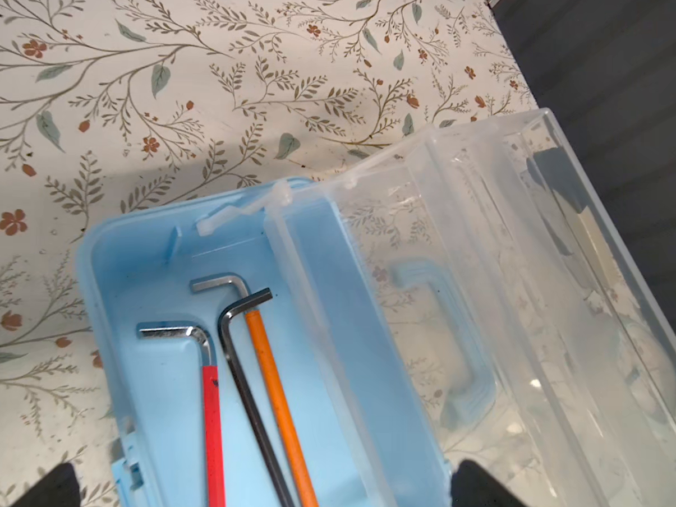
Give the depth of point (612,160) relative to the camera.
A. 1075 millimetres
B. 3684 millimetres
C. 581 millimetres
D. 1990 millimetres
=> C. 581 millimetres
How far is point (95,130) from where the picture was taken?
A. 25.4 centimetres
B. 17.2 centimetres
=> A. 25.4 centimetres
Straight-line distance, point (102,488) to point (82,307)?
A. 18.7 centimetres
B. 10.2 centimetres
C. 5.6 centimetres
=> B. 10.2 centimetres
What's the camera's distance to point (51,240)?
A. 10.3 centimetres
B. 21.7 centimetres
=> B. 21.7 centimetres
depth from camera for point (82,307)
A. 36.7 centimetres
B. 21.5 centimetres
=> B. 21.5 centimetres
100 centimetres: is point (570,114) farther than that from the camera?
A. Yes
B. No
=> B. No
